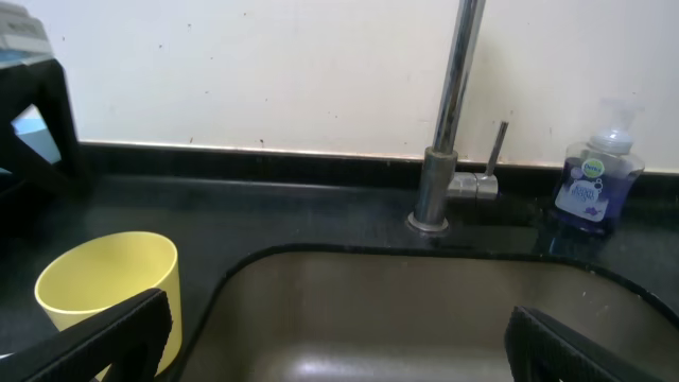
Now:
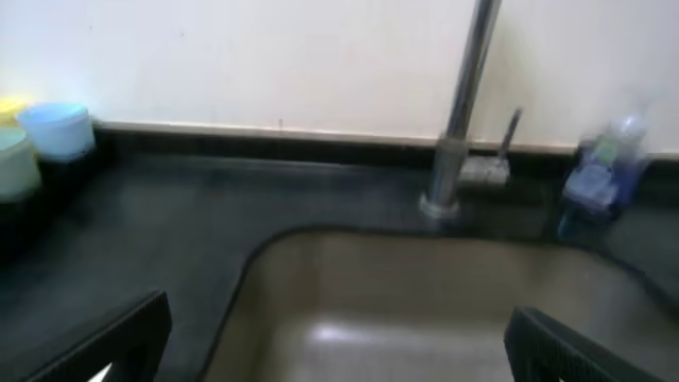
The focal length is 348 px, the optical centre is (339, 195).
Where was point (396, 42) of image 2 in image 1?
[379, 59]
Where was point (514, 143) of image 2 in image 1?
[501, 159]
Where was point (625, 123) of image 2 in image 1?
[610, 137]
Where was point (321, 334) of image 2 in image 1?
[304, 367]
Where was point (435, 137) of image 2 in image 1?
[420, 156]
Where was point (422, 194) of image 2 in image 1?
[409, 212]
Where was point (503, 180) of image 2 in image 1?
[492, 195]
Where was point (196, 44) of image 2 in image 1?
[175, 60]
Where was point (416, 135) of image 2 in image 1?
[401, 153]
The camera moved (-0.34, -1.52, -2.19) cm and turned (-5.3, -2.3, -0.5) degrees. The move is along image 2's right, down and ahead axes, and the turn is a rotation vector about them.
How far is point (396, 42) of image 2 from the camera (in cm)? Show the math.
Match in image 1: (379, 59)
Lens distortion: small
Without the rotation = (379, 59) rotated by (5.3, 2.3, 0.5) degrees = (397, 20)
Parallax in y = 20 - 42 = -22 px
Pixels from centre = 20 - 195 = -175 px
Depth = (focal length * move down - pixels from centre * move ahead) / parallax = (348 * (-1.52) - (-175) * (-2.19)) / (-22) = (-528.96 - 383.25) / (-22) = -912.21 / (-22) = 41.5 cm
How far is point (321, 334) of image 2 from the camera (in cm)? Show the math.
Match in image 1: (304, 367)
Lens distortion: small
Without the rotation = (304, 367) rotated by (5.3, 2.3, 0.5) degrees = (318, 328)
Parallax in y = 328 - 334 = -6 px, too small to triangulate
Depth ≈ 31.6 cm
